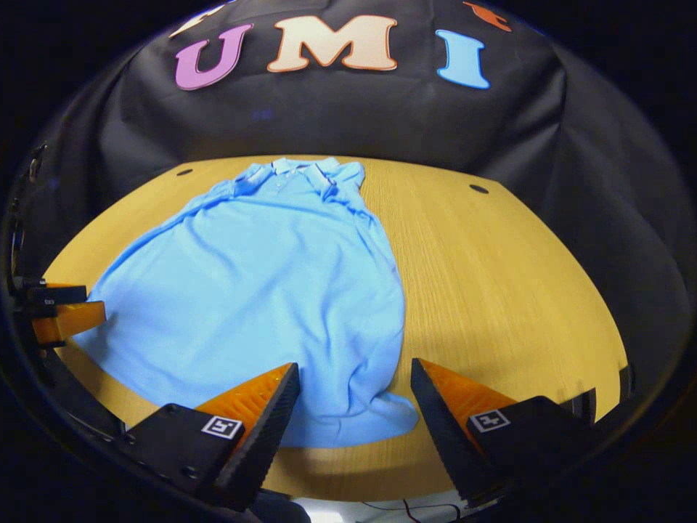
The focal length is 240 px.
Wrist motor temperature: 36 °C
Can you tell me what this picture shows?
A light blue collared shirt is spread out on a wooden table in front of a black cloth with colourful letters on it, with black and orange gripper fingers in the foreground.

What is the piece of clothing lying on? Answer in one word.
table

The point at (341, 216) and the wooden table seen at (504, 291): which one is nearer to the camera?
the wooden table seen at (504, 291)

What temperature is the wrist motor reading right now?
36 °C

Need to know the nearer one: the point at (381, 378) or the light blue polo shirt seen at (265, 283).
the point at (381, 378)

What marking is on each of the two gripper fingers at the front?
a small black-and-white square tag

